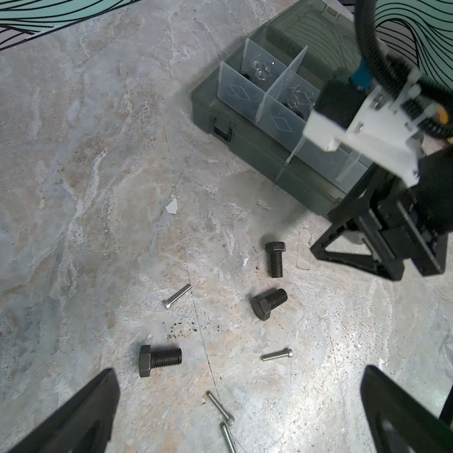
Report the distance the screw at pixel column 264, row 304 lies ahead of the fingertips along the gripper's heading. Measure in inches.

6.0

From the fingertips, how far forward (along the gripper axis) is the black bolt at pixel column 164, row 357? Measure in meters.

0.111

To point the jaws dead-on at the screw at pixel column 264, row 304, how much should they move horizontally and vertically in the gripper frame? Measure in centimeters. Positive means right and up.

[+2.5, -10.6]

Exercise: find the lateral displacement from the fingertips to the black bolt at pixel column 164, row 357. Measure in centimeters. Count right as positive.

-7.7

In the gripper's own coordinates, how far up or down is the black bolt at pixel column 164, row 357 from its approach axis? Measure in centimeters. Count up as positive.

-13.3

